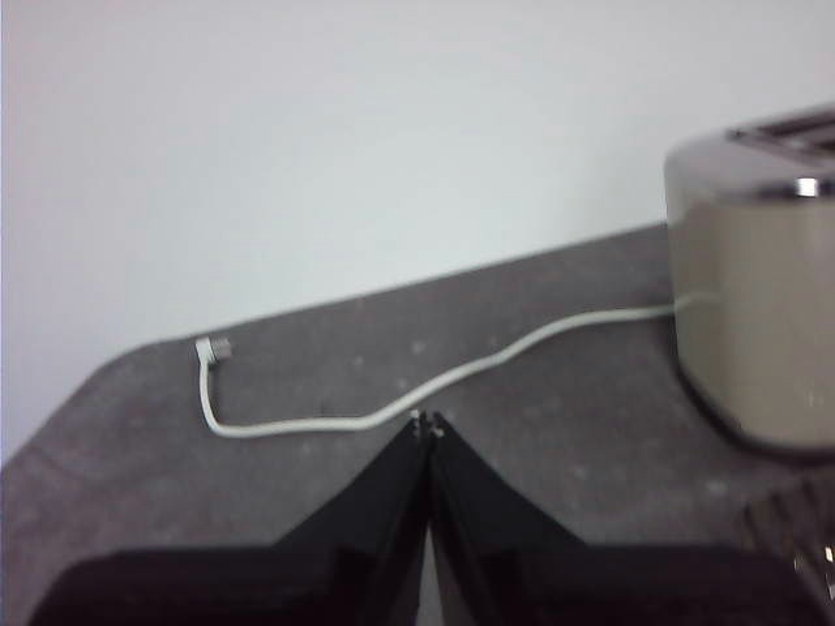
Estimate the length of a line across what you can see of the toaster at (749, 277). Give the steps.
Actual span ≈ 20.3 cm
Edges: (749, 123), (749, 437)
Span in the image = 437 - 123 = 314 px
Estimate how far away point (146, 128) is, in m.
0.69
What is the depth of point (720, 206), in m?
0.31
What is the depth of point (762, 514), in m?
0.33
